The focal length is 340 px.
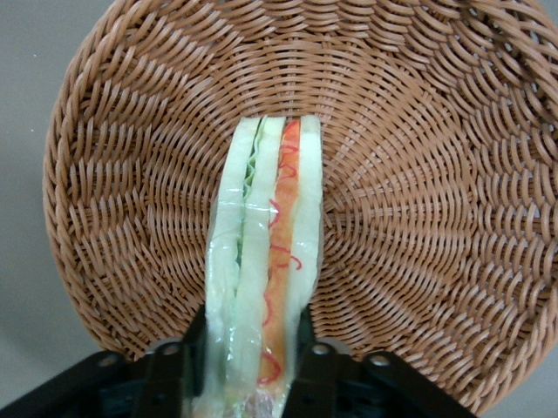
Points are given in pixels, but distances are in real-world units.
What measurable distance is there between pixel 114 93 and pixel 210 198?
0.082 m

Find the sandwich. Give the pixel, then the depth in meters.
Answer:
[261,252], 0.148 meters

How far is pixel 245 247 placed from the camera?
149mm

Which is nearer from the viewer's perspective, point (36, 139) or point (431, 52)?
point (431, 52)

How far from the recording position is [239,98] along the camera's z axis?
8.10 inches

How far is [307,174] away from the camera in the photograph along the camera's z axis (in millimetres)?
166

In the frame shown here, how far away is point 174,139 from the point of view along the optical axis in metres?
0.218

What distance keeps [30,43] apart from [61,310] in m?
0.197

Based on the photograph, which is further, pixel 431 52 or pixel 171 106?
pixel 171 106

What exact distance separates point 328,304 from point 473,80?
0.158 m

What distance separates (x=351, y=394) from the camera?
0.343ft

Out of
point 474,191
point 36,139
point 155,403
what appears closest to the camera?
point 155,403

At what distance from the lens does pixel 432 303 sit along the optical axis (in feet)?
0.730

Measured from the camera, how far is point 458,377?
0.198m

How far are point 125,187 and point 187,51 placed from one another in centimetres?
9.4

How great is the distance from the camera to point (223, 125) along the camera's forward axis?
0.211 metres

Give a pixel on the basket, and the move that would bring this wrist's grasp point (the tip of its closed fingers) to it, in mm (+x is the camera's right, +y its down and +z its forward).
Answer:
(435,174), offset (105, -76, 39)

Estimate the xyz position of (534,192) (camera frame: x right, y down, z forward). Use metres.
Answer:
(0.132, -0.011, 0.175)

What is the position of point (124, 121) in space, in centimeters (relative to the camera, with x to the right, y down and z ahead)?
(-9.4, -5.5, 20.1)
